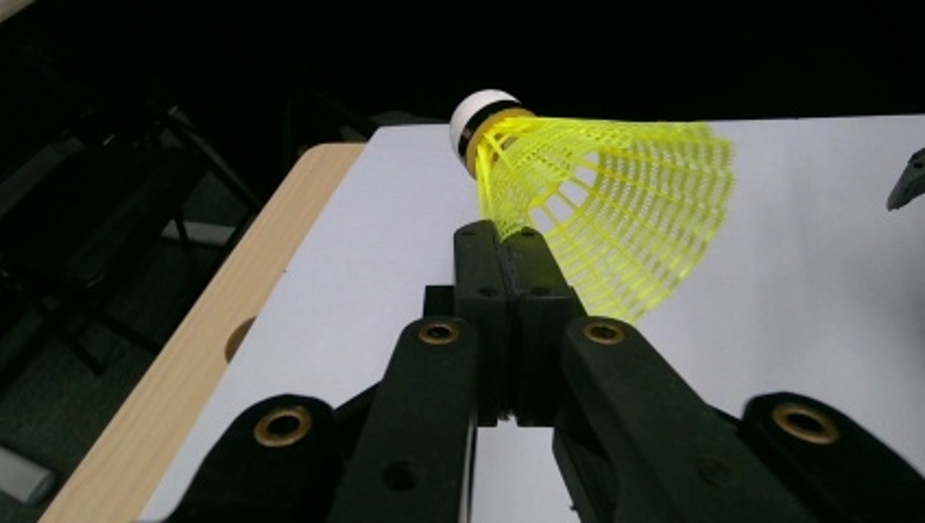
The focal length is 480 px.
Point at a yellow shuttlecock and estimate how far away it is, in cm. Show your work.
Location: (640, 236)
Opposite edges: (479, 193), (716, 230)
Size in pixels = √((716 - 479)² + (230 - 193)²) = 240 px
Real size ≈ 6.8 cm
Distance from the camera = focal length × real size / size in pixels = 480 × 6.8 / 240 = 13.6 cm
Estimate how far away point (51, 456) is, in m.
1.14
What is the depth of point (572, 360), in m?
0.07
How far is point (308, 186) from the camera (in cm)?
50.6
